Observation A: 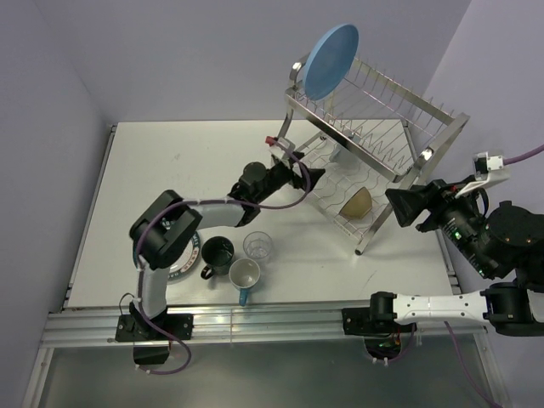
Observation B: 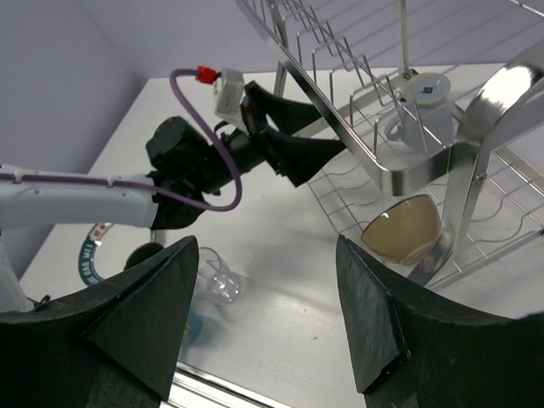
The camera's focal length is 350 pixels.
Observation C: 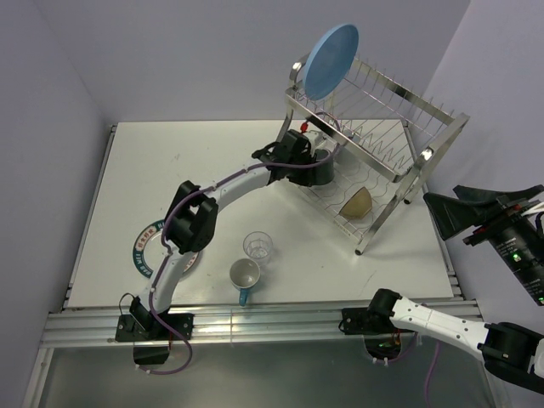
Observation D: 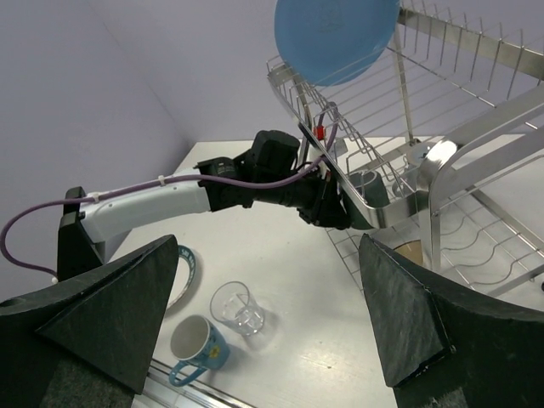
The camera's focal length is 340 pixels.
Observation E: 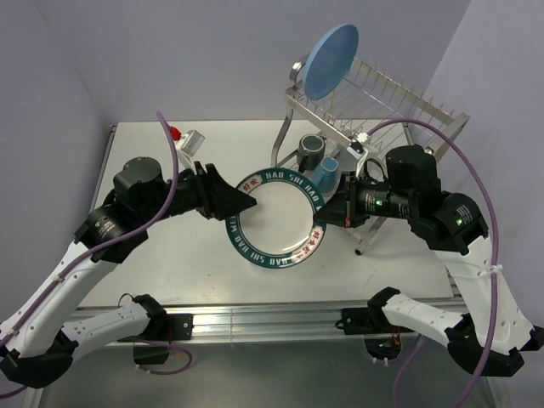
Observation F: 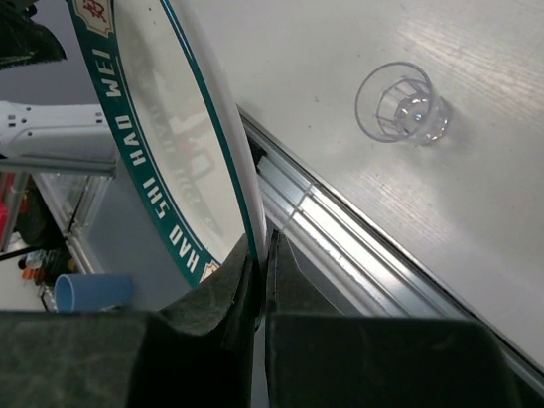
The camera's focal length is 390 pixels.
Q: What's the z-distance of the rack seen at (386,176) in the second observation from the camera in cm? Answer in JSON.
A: {"estimate_cm": 22.6}
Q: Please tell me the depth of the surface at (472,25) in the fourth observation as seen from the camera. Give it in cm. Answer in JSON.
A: {"estimate_cm": 63.4}
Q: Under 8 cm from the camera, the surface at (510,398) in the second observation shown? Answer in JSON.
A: {"estimate": true}
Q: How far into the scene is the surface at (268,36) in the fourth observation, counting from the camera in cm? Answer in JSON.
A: {"estimate_cm": 81.3}
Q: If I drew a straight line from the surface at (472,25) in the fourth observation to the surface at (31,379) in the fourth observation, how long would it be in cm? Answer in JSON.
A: {"estimate_cm": 80.0}
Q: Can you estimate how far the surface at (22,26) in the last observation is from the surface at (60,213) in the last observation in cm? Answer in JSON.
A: {"estimate_cm": 102.5}
